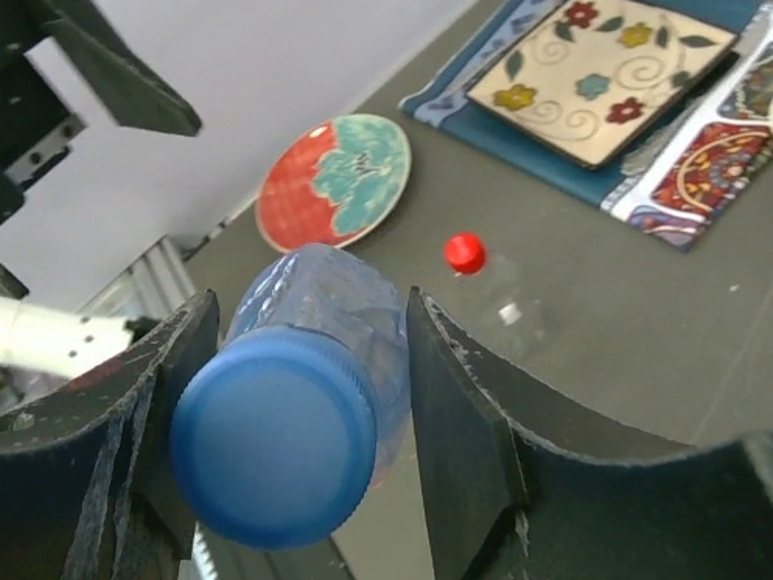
[request] If image x increased to the left instead, would the x of the red cap at (464, 248) minus the x of the blue cap at (274, 422) be negative or positive?
[reply] negative
[request] Two claims: the blue cap at (274, 422) is to the left of the red cap at (464, 248), or the blue cap at (274, 422) is to the right of the red cap at (464, 248), from the camera's view. Which direction appears in the false claim: right or left?
[reply] right
